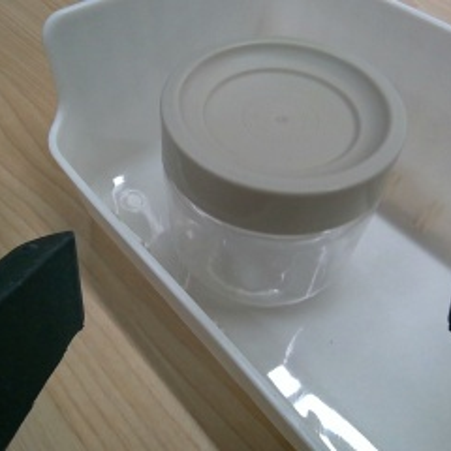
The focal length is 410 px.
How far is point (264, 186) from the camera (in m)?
0.111
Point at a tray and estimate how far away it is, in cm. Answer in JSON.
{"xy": [350, 361], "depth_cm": 17.1}
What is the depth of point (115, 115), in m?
0.204
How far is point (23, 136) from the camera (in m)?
0.248
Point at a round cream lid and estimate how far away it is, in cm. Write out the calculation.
Pixel: (282, 115)
Opposite edges: (164, 137), (404, 137)
Apparent size = 404 − 164 = 240 px
Real size ≈ 7.3 cm
Depth = focal length × real size / apparent size = 410 × 7.3 / 240 = 12.5 cm
